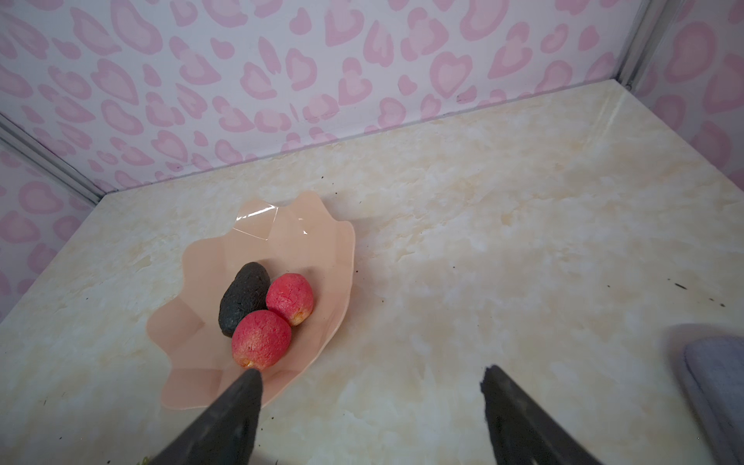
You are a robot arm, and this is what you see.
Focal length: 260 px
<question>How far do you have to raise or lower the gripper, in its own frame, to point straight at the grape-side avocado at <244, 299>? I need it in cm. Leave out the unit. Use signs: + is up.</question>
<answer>-11.1</answer>
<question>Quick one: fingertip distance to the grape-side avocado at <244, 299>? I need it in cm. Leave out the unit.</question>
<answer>25.1</answer>
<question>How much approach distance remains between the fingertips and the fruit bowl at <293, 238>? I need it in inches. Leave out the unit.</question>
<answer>10.7</answer>
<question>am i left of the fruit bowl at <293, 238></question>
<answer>no</answer>
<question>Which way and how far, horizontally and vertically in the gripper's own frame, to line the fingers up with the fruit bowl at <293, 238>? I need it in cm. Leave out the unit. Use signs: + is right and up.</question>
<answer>(-10.7, -8.7)</answer>
